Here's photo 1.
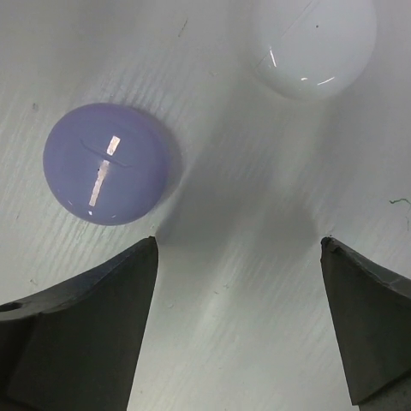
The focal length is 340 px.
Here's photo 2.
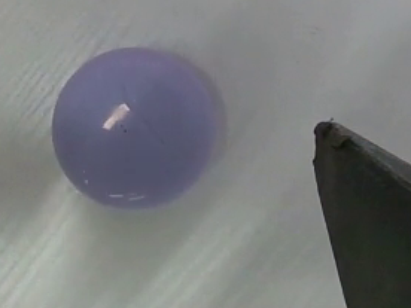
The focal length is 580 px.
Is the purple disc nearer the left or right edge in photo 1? left
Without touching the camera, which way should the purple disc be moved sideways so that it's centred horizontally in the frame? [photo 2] right
